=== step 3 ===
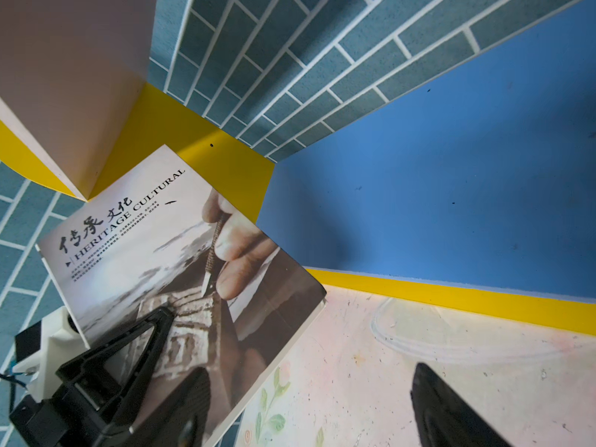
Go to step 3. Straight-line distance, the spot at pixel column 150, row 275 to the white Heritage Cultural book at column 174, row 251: 2.7 centimeters.
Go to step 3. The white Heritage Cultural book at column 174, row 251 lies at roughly 23.0 centimeters from the camera.
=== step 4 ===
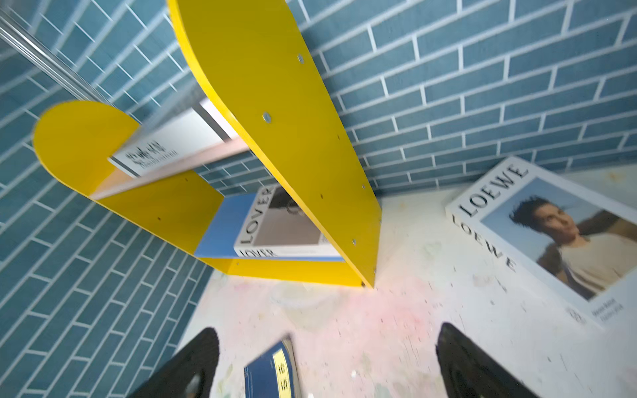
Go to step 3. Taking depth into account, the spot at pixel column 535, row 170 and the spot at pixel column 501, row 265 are 6.4 centimeters apart.
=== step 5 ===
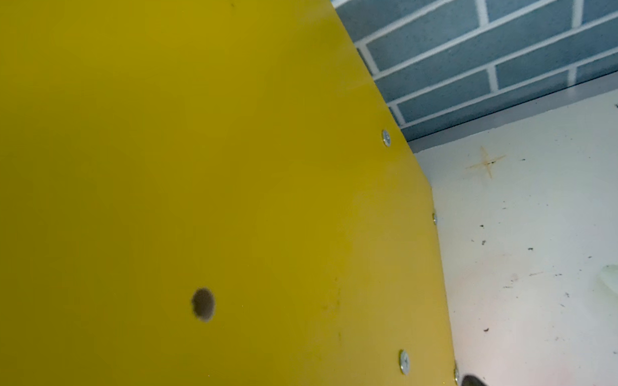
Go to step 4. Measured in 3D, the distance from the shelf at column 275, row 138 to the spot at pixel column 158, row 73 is 47.1 centimeters.
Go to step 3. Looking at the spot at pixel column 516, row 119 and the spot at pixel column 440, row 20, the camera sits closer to the spot at pixel column 516, row 119.
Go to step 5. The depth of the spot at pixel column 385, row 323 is 15.8 centimeters.
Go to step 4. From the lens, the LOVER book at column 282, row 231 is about 47.2 centimeters away.
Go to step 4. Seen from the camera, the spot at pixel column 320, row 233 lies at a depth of 41.7 centimeters.
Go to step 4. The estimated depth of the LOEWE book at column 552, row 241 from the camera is 37.6 centimeters.
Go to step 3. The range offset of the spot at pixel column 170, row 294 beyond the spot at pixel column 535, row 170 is 4.8 centimeters.
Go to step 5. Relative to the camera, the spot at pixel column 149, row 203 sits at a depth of 6.4 centimeters.
